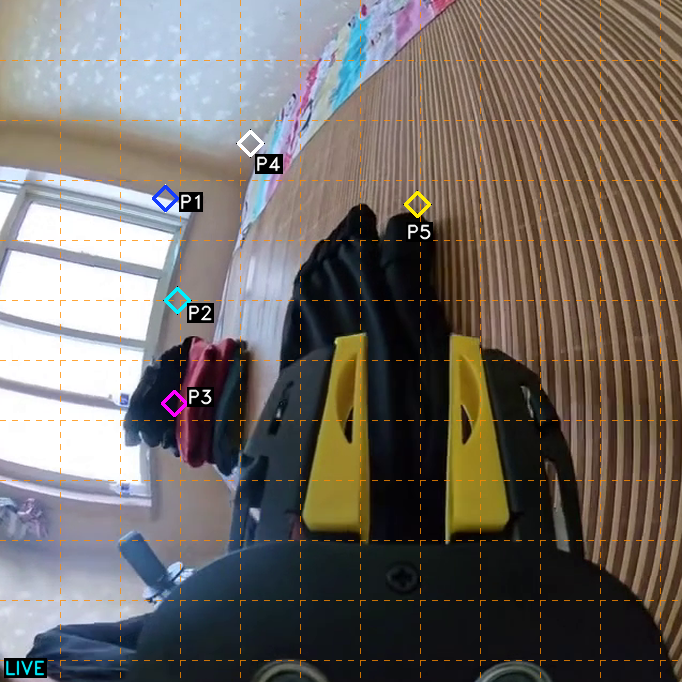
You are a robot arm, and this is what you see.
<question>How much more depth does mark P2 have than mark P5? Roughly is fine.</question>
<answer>Around 135 centimetres.</answer>
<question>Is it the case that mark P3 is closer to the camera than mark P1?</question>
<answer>Yes.</answer>
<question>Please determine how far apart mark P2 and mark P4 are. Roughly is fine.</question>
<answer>Around 100 centimetres.</answer>
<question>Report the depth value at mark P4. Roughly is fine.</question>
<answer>Around 156 centimetres.</answer>
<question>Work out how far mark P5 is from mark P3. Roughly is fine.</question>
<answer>Around 87 centimetres.</answer>
